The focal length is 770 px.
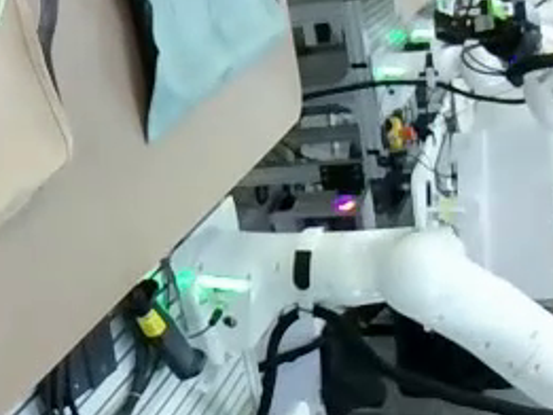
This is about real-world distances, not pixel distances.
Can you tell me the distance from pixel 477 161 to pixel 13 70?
2.247m

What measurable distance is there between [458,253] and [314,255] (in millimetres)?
206

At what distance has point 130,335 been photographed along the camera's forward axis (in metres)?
0.982

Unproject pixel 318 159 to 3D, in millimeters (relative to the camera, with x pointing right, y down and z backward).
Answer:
(162, -179, -2909)

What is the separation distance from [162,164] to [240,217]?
2.357 metres

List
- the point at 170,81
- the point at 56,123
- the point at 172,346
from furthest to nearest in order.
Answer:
the point at 172,346 > the point at 170,81 > the point at 56,123

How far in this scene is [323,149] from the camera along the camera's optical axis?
303.3cm

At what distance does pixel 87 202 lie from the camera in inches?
25.65

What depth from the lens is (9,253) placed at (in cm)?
55.0

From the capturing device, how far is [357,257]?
1077 mm

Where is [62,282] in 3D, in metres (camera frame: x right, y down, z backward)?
(-0.174, 0.062, -0.613)

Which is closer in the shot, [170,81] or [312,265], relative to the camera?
[170,81]

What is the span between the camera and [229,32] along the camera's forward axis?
3.027ft

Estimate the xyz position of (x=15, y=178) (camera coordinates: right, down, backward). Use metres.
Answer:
(-0.186, -0.021, -0.532)

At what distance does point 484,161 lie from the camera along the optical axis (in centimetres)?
260.1

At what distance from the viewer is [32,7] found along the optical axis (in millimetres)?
575

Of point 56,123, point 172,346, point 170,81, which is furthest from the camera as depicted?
point 172,346

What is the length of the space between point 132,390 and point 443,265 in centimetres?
43.9

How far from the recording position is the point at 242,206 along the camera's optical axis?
10.198ft

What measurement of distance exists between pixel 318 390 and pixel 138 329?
5.673 ft

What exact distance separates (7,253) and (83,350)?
1.104 feet

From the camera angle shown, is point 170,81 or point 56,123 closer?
point 56,123
